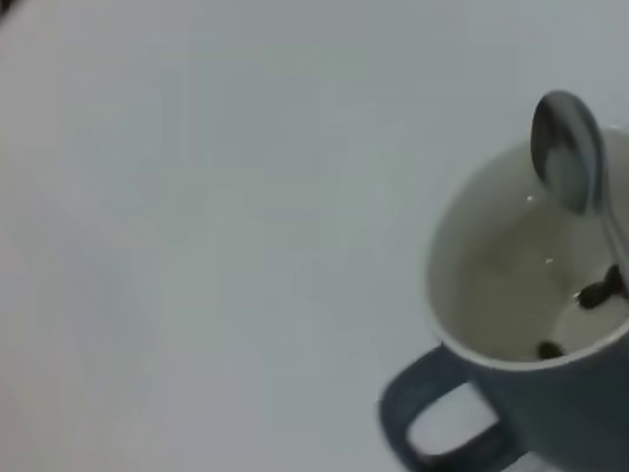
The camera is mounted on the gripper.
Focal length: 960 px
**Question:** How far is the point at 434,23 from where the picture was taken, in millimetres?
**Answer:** roughly 472 millimetres

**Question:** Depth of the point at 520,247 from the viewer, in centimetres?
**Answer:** roughly 29 centimetres

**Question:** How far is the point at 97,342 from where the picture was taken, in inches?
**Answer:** roughly 20 inches

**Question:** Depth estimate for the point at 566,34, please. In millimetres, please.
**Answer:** roughly 416 millimetres

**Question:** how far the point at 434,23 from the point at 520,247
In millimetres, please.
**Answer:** roughly 211 millimetres

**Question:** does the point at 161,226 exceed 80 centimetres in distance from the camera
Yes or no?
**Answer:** no

